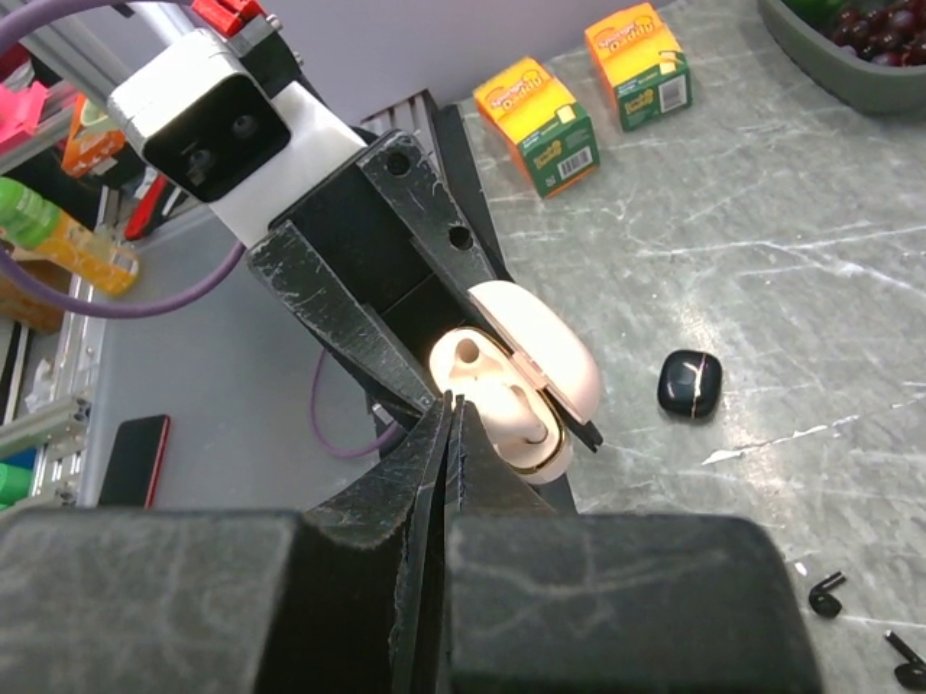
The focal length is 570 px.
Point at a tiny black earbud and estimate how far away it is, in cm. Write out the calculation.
Location: (821, 600)
Opposite edges: (823, 616), (829, 576)
Size in pixels = √((829 − 823)² + (616 − 576)²) = 40 px
Real size ≈ 2.5 cm
Depth = focal length × real size / size in pixels = 570 × 2.5 / 40 = 35.6 cm
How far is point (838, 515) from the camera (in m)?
0.378
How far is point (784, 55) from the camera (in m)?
0.556
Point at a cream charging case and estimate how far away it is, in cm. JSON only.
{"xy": [544, 362], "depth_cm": 15.0}
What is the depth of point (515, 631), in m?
0.030
